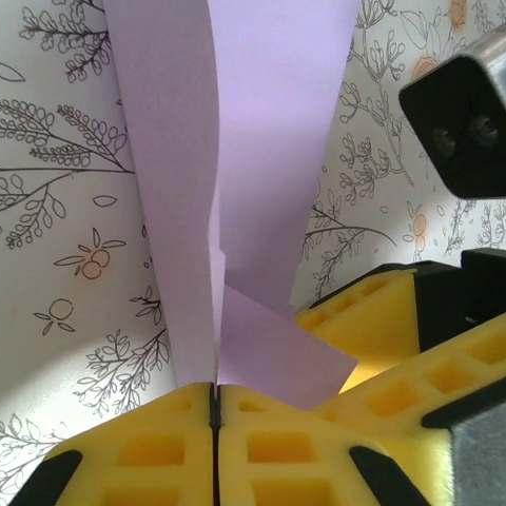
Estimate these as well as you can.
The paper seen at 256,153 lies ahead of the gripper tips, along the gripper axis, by 69 mm.
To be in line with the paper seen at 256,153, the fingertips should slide 15 mm right.
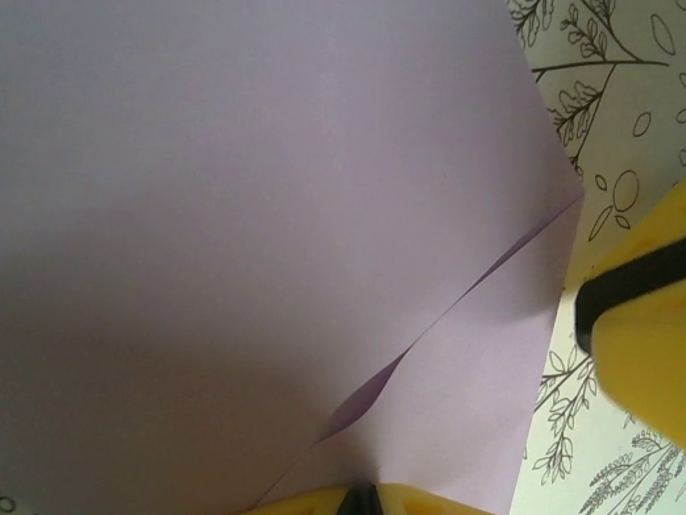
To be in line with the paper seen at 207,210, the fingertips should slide 20 mm left.
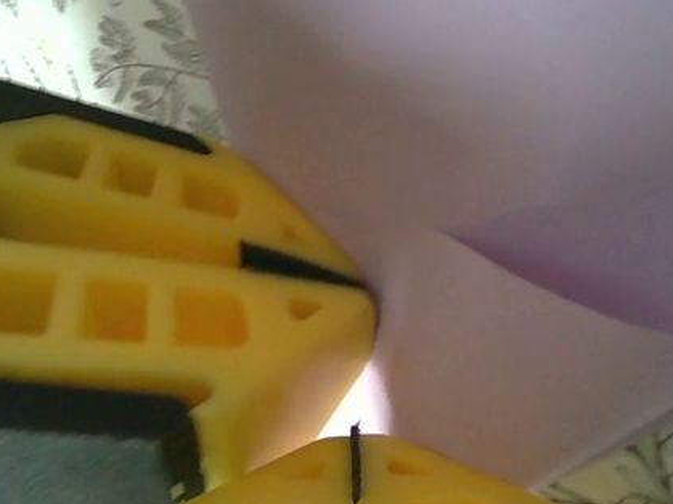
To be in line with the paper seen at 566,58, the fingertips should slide 20 mm right.
